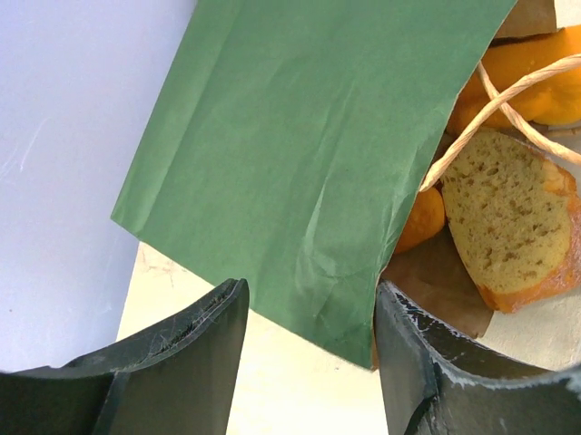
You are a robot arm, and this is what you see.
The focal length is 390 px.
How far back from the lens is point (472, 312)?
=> 23.8 cm
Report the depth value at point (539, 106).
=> 22.2 cm
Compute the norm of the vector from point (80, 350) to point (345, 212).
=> 44.3 cm
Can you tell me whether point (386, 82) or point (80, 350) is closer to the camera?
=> point (386, 82)
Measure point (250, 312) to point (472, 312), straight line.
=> 19.8 cm
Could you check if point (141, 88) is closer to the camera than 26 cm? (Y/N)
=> N
